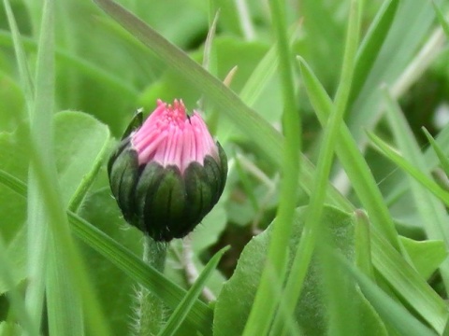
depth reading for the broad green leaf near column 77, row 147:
10 centimeters
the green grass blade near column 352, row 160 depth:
9 centimeters
